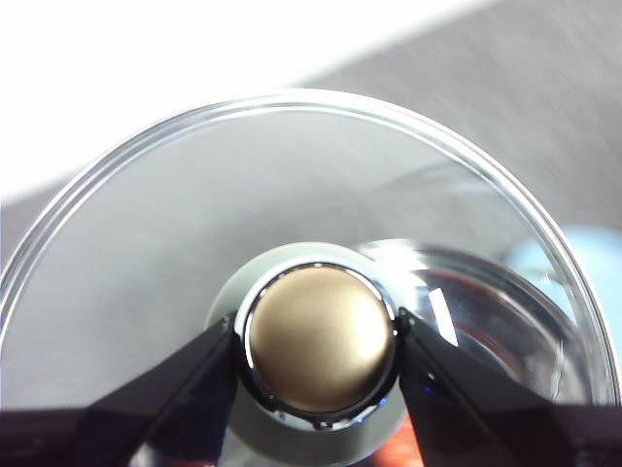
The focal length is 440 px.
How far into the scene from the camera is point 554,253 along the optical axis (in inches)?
7.10

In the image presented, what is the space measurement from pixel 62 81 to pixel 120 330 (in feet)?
1.128

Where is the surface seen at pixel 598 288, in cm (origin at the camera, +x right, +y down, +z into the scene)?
(30.2, 5.9, 47.9)

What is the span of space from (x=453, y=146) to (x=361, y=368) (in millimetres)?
153

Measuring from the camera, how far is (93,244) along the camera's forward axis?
0.622 meters

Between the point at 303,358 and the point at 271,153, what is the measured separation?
61.4 cm

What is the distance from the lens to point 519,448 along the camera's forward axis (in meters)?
0.064

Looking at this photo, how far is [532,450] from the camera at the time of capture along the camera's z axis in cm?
6.1

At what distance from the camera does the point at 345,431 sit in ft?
0.373

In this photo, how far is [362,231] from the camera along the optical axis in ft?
1.891

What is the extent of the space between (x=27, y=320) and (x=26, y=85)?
0.304 metres

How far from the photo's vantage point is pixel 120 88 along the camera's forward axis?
63.7 centimetres

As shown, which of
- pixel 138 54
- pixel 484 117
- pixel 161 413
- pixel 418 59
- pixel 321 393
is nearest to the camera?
pixel 161 413

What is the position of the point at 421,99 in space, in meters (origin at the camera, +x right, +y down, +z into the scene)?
(0.170, -0.222, 0.729)

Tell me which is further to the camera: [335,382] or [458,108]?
[458,108]

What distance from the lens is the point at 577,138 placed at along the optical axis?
2.070ft

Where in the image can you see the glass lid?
[293,224]

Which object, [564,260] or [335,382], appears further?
[564,260]
